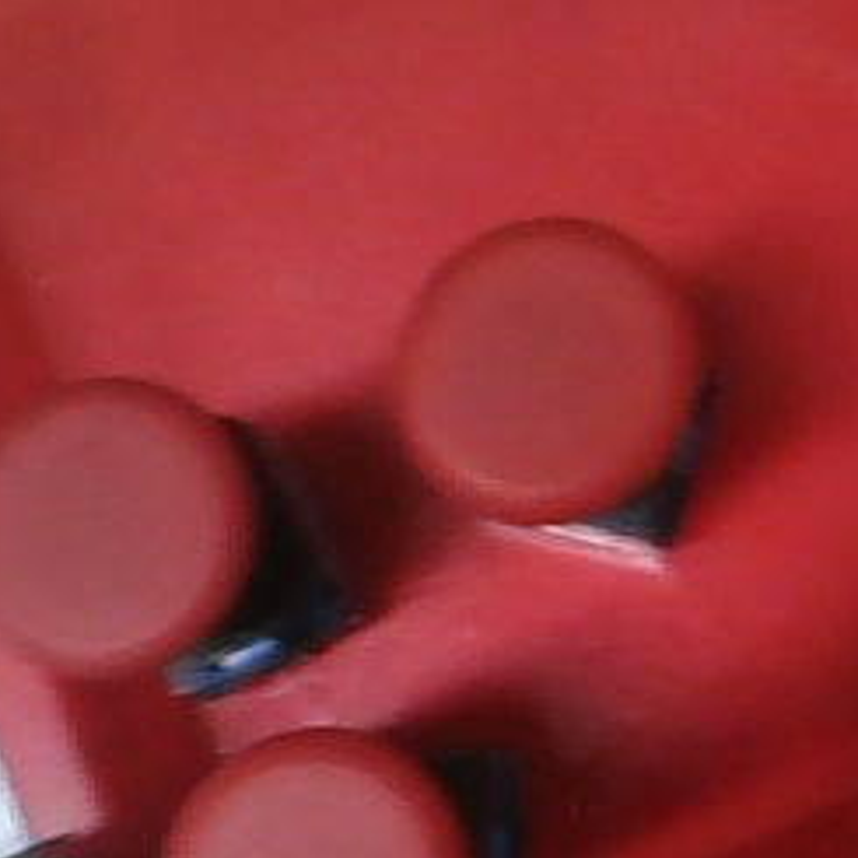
Prompt: Would a 2.9 inches slot accommodate the red button located at [551, 358] widthwise? Answer in JSON.
Response: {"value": true}

